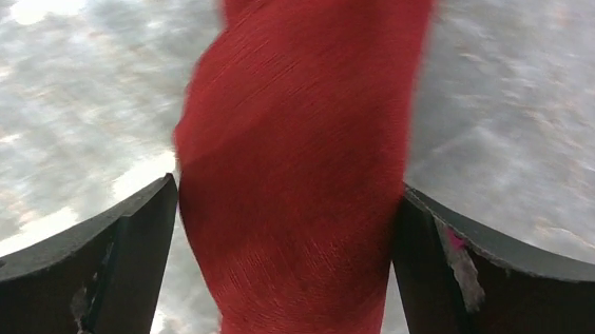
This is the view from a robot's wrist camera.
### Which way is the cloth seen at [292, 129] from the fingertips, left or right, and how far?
right by 0.5 centimetres

